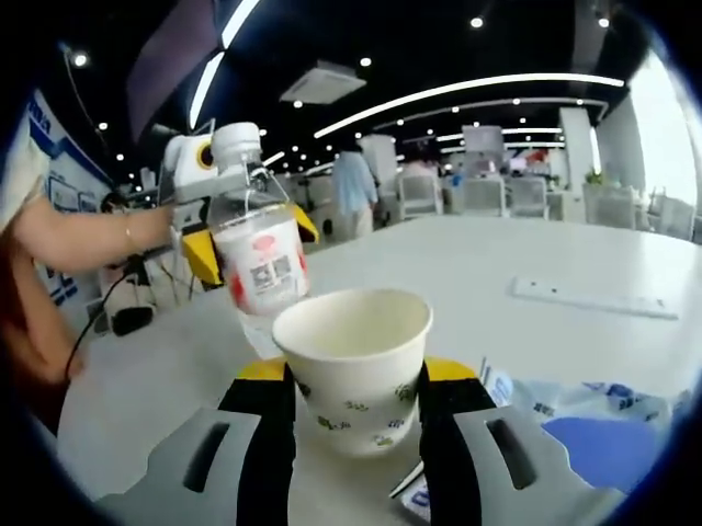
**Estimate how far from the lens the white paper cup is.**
about 69 mm

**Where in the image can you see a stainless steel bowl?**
stainless steel bowl not found

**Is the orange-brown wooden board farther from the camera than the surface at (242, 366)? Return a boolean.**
not found

